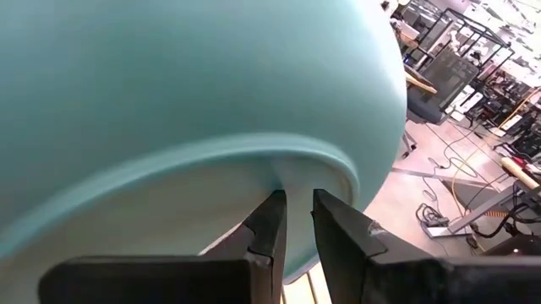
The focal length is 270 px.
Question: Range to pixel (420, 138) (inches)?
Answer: 139 in

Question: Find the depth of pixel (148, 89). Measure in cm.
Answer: 6 cm

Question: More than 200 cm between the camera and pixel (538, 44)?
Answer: Yes

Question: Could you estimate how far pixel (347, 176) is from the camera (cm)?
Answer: 12 cm

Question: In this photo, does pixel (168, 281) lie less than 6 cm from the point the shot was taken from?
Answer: Yes

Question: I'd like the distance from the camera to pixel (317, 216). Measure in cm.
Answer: 9 cm

